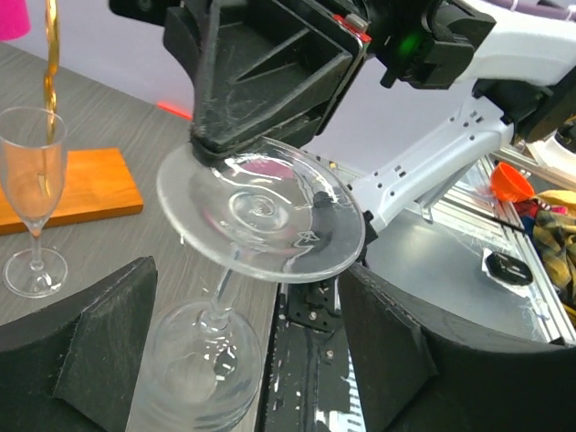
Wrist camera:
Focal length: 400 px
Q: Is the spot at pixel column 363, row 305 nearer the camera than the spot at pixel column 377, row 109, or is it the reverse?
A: The spot at pixel column 363, row 305.
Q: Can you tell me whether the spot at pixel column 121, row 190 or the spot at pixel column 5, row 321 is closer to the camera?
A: The spot at pixel column 5, row 321.
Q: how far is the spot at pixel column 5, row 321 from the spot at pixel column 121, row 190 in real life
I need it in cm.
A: About 22.1 centimeters.
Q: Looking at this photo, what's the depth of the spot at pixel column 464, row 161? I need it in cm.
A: About 48.1 centimeters.
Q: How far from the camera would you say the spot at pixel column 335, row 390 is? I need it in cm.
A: About 49.2 centimeters.
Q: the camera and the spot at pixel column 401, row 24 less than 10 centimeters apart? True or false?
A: False.
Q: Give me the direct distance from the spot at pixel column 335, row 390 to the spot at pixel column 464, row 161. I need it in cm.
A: About 31.7 centimeters.
